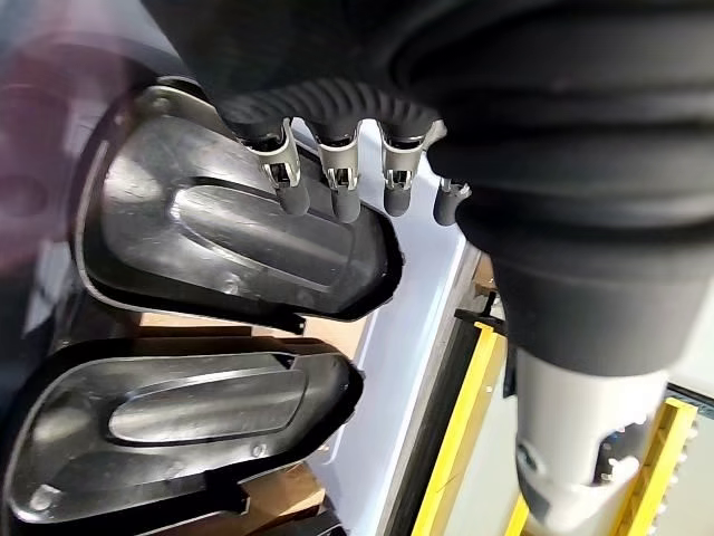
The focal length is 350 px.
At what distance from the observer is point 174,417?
27.7 centimetres

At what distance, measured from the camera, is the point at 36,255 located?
0.197 meters

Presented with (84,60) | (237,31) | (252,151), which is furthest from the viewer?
(84,60)

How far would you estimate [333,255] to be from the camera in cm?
35.9

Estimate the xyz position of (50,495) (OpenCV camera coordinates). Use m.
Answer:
(-0.201, 0.133, 0.222)

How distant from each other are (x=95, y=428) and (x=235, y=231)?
0.547ft

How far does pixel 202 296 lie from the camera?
0.263 metres

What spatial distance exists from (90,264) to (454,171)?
0.750 ft

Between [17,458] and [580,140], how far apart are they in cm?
29.7

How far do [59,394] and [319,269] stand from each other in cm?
21.4

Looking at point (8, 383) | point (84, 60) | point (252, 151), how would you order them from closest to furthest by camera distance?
point (252, 151) → point (84, 60) → point (8, 383)

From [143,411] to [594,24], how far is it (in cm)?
31.5

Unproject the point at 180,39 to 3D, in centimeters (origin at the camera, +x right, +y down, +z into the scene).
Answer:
(-3.7, -5.0, 7.1)

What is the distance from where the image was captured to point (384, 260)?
417 mm

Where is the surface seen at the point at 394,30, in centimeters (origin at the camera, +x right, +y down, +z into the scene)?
(0.5, -4.0, 5.4)

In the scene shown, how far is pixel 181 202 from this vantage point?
24.2cm

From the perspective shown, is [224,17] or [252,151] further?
[252,151]

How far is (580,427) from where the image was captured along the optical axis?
62 mm

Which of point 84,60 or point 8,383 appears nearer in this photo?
point 84,60

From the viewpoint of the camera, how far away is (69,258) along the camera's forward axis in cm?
21.0

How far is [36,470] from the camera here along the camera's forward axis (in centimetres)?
21.3

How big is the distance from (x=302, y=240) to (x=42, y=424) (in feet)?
0.719
